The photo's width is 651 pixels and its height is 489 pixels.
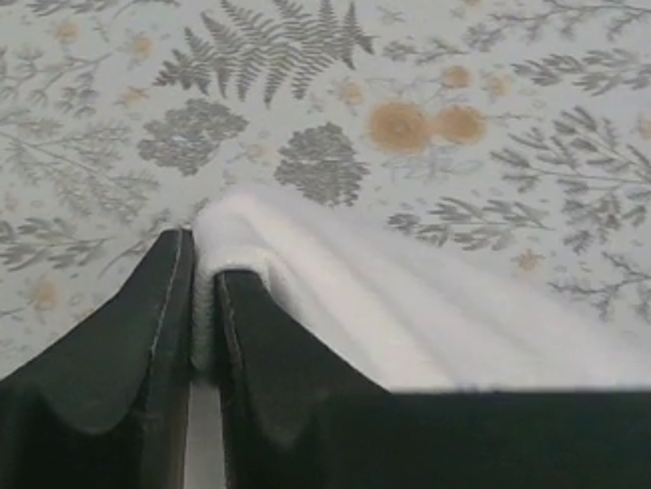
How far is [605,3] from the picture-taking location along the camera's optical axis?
58.0 centimetres

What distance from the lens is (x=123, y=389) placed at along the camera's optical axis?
78mm

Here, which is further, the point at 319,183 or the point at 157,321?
the point at 319,183

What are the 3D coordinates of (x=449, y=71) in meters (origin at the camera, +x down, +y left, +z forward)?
(-0.120, -0.085, 0.552)

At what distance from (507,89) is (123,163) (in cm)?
26.5

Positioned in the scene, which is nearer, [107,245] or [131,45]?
[107,245]

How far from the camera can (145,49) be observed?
21.49 inches

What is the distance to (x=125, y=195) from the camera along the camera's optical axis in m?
0.502

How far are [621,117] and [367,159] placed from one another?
0.561ft

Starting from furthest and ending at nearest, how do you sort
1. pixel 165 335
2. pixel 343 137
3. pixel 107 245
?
1. pixel 343 137
2. pixel 107 245
3. pixel 165 335

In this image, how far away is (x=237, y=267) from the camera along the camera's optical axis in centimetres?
12.6

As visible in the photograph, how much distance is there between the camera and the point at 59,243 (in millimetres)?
487

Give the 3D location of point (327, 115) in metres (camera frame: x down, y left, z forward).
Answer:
(-0.088, -0.001, 0.533)

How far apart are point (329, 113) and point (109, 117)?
151 millimetres

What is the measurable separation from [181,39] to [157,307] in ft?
1.568

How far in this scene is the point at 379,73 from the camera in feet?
1.799

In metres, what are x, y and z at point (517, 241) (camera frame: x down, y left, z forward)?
(-0.003, -0.116, 0.507)

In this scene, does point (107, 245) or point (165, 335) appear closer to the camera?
point (165, 335)

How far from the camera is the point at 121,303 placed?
0.105m

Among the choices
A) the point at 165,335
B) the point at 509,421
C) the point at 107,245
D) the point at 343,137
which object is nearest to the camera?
the point at 509,421

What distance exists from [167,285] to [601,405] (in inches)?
3.38

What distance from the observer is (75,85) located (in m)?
0.531

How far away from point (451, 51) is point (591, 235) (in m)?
0.155
